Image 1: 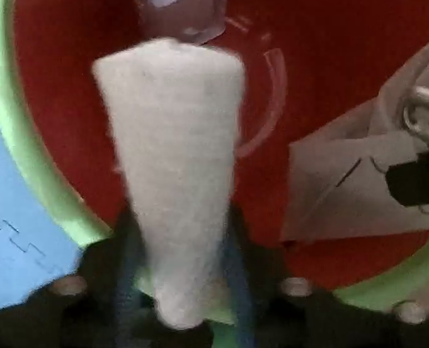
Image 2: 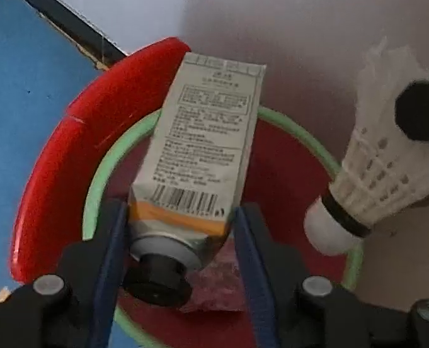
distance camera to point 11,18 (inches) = 30.4
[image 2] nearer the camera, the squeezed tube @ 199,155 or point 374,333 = point 374,333
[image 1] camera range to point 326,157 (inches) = 6.5
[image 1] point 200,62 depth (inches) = 3.3
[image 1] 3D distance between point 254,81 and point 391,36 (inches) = 6.4
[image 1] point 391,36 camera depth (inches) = 9.7
